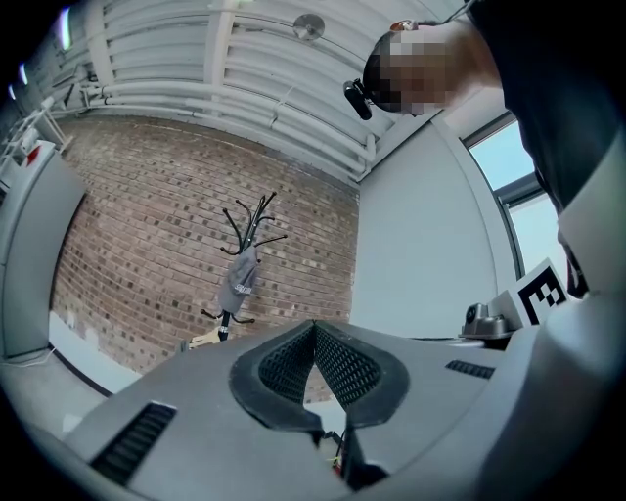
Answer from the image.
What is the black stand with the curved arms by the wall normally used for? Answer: Hanging coats and hats
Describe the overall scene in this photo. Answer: A wide, fisheye view looks up from a gripper with dark textured fingers towards a room with a brick wall and a pale ceiling with pipes. A black stand with a grey item hanging on it is near the bricks. A person in dark clothing leans in from the upper right, close to a window.
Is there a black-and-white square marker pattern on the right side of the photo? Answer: Yes, a black-and-white square marker is visible on the right.
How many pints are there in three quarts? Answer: Six pints
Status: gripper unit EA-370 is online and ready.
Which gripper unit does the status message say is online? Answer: The gripper unit that is online is EA-370.
How far away does the point seen at (241, 277) sit from the point where this was shot? Round it. Answer in a sentence. Answer: I'd say 55 centimetres.
Which of these two is further from the camera: the spot at (279, 234), the spot at (200, 297)? Answer in a sentence. Answer: The spot at (279, 234) sits farther back.
